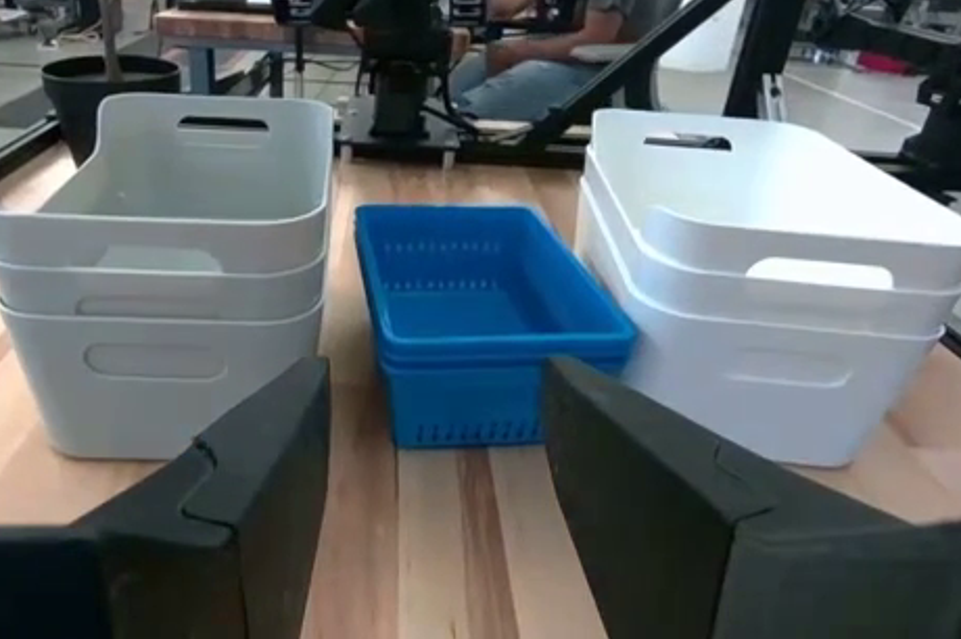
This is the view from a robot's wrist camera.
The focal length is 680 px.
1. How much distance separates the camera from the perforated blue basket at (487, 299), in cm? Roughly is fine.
46 cm.
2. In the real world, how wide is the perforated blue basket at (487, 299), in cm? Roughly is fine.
12 cm.
